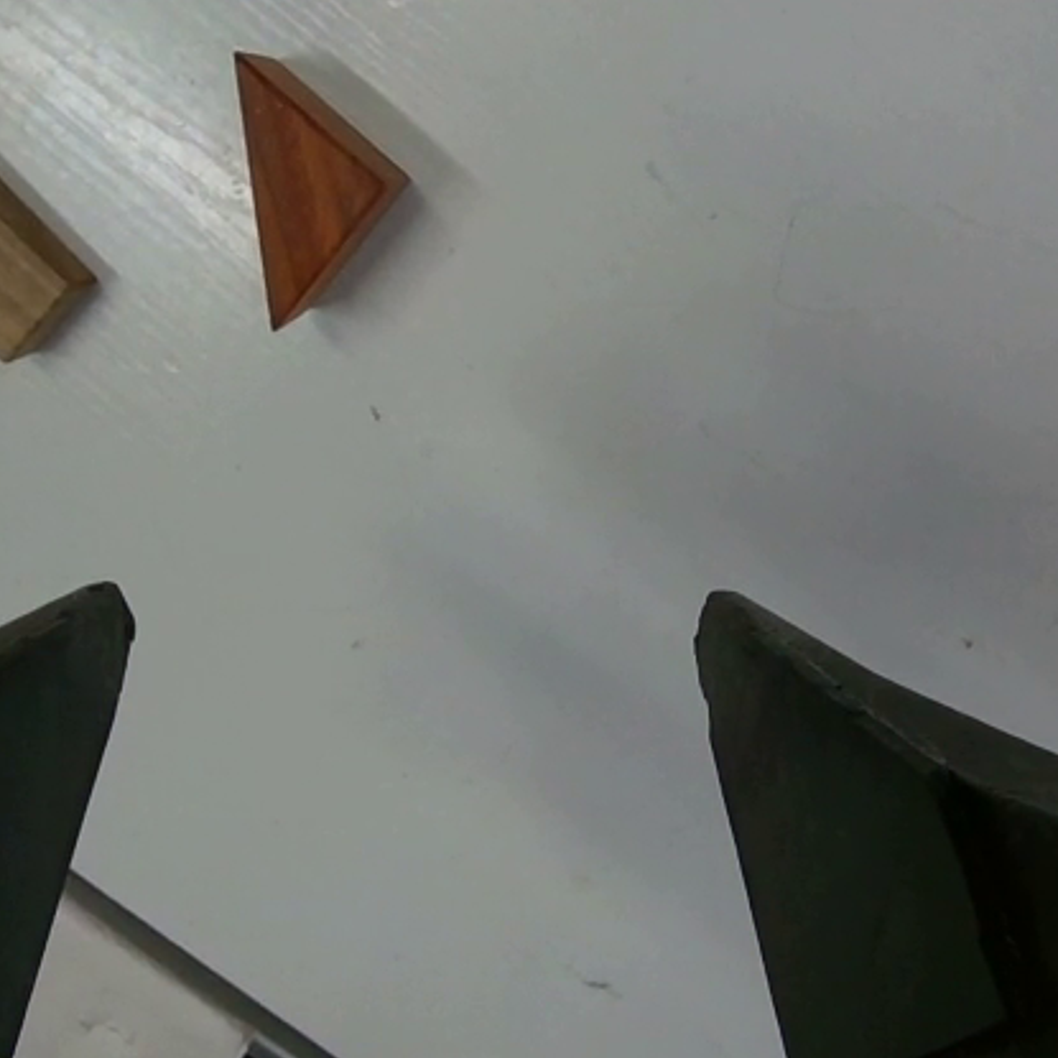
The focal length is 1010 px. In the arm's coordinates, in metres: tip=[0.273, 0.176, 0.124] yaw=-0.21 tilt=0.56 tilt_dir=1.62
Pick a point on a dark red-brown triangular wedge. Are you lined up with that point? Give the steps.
Dark red-brown triangular wedge: at (325, 184)
Spot straight below the gripper: (499, 412)
Offset right in the picture ≈ -0.035 m
Offset up in the picture ≈ 0.057 m
Picture right, in the arm's axes = (cos(yaw), sin(yaw)) = (cos(-0.21), sin(-0.21)) = (0.978, -0.208)
Picture up, in the arm's axes = (-sin(yaw), cos(yaw)) = (0.208, 0.978)
Move = offset right × picture right + offset up × picture up = -0.035 × (0.978, -0.208) + 0.057 × (0.208, 0.978) = (-0.022, 0.063) m
Target = tip + move = (0.273, 0.176) + (-0.022, 0.063) = (0.251, 0.239) m
Length of the move = √((-0.022)² + 0.063²) = 0.067 m
Lined up (within 0.02 m)? 0.067 ≥ 0.02, so no
